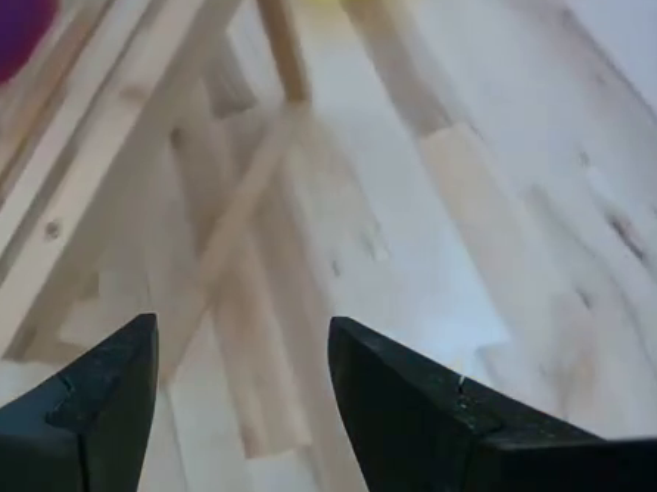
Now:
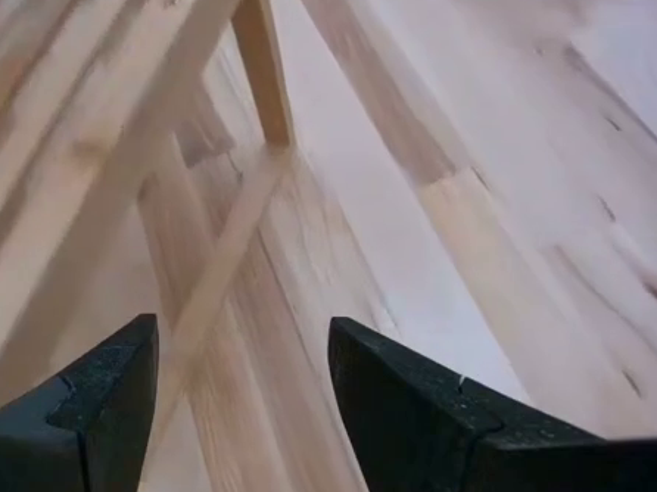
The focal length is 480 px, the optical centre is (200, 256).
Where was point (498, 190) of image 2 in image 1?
[488, 140]
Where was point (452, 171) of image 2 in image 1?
[450, 125]
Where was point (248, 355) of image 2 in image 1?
[262, 279]
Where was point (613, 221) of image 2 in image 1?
[587, 165]
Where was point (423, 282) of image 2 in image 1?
[415, 218]
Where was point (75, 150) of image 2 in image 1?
[126, 93]
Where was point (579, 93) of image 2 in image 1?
[571, 52]
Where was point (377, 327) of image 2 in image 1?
[373, 256]
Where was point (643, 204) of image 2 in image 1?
[615, 150]
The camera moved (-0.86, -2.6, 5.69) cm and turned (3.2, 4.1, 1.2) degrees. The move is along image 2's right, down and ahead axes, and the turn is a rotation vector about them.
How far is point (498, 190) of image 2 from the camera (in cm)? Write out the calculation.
Match in image 1: (488, 140)
Lens distortion: small
Without the rotation = (488, 140) rotated by (-3.2, -4.1, -1.2) degrees = (438, 167)
Shift in x = 438 - 498 = -60 px
Pixels from centre = 438 - 200 = 238 px
Depth = (focal length * move right - pixels from centre * move ahead) / shift = (480 * (-0.86) - 238 * 5.69) / (-60) = (-412.8 - 1354.22) / (-60) = -1767.02 / (-60) = 29.5 cm
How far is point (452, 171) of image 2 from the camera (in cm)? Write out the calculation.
Match in image 1: (450, 125)
Lens distortion: small
Without the rotation = (450, 125) rotated by (-3.2, -4.1, -1.2) degrees = (402, 153)
Shift in x = 402 - 452 = -50 px
Pixels from centre = 402 - 200 = 202 px
Depth = (focal length * move right - pixels from centre * move ahead) / shift = (480 * (-0.86) - 202 * 5.69) / (-50) = (-412.8 - 1149.38) / (-50) = -1562.18 / (-50) = 31.2 cm
